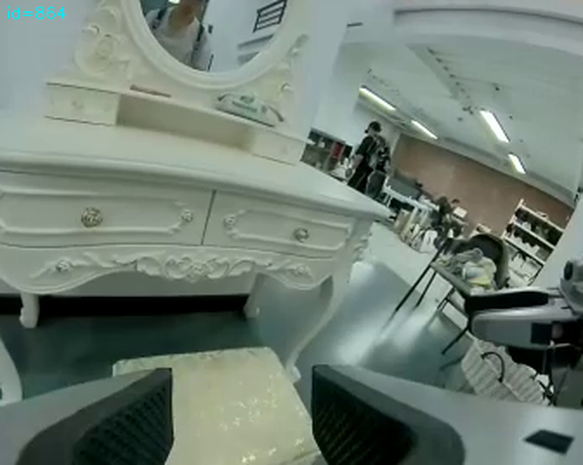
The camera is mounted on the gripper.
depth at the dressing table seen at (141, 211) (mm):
374
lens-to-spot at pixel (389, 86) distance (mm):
4591
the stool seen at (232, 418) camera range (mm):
377
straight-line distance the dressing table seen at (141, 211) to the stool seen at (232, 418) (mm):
386
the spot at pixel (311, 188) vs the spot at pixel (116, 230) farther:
spot at pixel (311, 188)
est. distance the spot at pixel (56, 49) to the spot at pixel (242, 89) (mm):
520
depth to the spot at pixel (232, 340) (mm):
1055
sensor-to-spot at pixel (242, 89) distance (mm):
722
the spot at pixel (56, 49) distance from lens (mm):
413
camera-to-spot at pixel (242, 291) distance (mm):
1203
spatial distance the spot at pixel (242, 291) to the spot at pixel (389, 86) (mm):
5004
